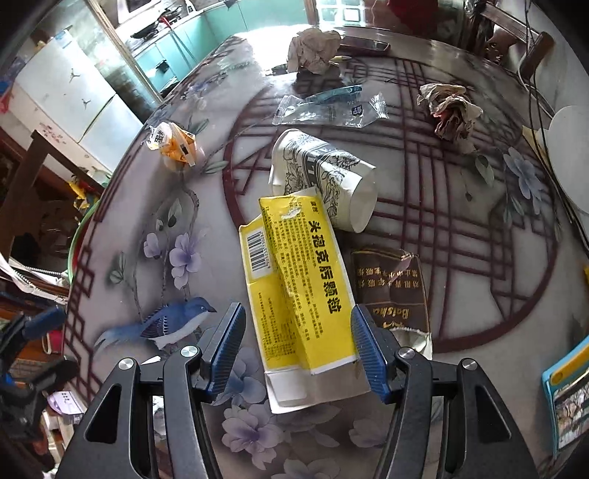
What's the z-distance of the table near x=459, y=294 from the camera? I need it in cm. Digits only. 14.2
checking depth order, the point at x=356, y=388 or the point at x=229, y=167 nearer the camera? point at x=356, y=388
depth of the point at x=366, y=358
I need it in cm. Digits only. 8.6
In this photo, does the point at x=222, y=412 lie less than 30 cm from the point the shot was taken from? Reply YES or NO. YES
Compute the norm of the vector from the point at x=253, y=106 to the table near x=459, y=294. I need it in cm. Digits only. 31.0
